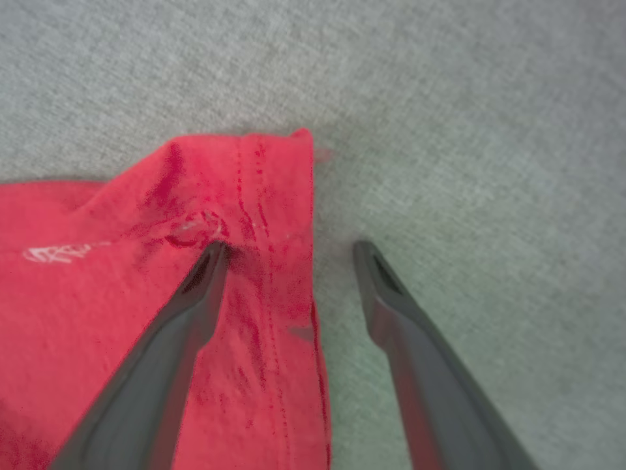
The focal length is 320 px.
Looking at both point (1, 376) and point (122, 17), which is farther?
point (1, 376)

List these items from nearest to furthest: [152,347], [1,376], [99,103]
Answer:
1. [152,347]
2. [99,103]
3. [1,376]

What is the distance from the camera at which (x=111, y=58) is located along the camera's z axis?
0.080 metres

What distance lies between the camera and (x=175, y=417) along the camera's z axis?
0.064m

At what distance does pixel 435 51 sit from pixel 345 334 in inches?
3.38

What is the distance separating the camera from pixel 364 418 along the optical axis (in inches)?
4.30

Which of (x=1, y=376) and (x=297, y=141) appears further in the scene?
(x=1, y=376)

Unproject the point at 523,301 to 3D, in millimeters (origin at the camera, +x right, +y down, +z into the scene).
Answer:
(66, 21, 104)

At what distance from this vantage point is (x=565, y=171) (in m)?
0.097

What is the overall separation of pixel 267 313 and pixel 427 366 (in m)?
0.050

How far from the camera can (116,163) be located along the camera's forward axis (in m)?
0.086

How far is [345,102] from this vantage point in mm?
87

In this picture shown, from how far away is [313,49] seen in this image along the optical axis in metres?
0.084

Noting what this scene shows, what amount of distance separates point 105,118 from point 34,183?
3.1cm

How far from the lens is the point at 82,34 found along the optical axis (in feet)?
0.258

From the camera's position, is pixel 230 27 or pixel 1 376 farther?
pixel 1 376

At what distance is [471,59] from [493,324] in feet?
0.260

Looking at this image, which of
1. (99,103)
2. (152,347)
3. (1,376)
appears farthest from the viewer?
(1,376)

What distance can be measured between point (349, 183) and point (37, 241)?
0.320ft

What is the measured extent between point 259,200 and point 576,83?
0.096 m

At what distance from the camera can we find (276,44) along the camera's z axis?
8.3cm

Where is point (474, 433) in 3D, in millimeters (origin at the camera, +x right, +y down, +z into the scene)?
(28, 34, 56)

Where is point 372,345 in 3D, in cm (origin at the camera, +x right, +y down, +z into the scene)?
(1.9, 3.5, 10.3)
